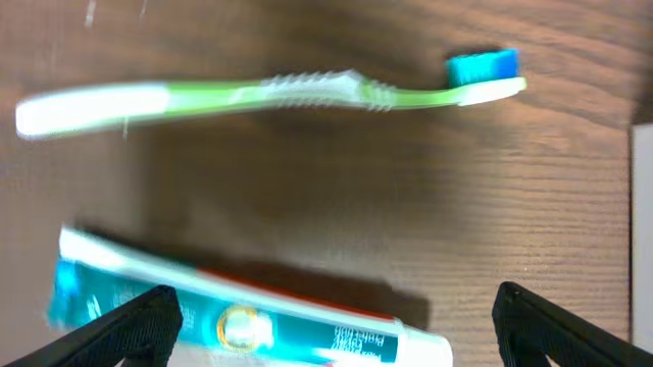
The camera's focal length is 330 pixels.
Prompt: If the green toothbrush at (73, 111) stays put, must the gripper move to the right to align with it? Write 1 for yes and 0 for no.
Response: 0

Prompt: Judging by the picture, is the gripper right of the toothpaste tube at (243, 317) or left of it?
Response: right

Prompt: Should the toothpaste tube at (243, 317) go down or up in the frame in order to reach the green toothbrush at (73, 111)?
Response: up

